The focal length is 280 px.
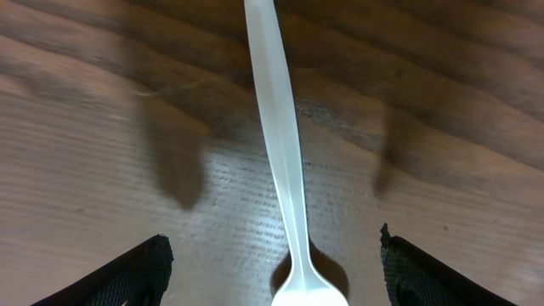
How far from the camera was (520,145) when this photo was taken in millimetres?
102

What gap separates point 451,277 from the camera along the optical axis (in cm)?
6.5

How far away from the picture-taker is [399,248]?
85 mm

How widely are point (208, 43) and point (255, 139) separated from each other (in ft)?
0.11

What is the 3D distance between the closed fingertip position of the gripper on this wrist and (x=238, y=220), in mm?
24

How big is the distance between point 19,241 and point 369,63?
6.19 inches

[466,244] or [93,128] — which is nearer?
[93,128]

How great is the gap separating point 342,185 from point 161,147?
69 mm

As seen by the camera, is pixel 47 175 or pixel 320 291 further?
pixel 320 291

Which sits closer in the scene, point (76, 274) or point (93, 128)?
point (93, 128)

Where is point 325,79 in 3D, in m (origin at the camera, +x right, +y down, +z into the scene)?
(0.017, -0.024, 0.090)

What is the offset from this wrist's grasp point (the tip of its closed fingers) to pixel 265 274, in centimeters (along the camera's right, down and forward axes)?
(-0.3, 2.2, 3.3)

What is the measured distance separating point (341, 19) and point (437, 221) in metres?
0.09

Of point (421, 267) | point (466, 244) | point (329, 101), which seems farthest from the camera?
point (466, 244)

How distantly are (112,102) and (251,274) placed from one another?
0.304 feet

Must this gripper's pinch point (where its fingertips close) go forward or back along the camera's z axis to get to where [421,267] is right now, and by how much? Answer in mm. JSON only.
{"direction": "back", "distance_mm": 23}

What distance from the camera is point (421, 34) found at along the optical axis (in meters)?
0.08

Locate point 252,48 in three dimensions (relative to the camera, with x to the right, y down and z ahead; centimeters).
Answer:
(-0.7, -3.3, 8.5)

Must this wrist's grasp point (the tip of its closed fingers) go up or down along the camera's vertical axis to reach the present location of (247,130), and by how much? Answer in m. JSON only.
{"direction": "up", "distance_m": 0.042}

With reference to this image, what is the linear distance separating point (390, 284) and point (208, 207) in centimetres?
7.1

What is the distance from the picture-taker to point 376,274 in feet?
0.42

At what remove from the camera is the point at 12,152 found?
99 millimetres

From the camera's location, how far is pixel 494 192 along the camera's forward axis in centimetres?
11.1

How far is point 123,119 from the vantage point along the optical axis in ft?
0.31

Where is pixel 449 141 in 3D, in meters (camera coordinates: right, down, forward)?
(0.064, -0.004, 0.100)

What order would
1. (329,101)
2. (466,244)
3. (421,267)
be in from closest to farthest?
1. (421,267)
2. (329,101)
3. (466,244)

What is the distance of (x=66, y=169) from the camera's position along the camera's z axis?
103 mm
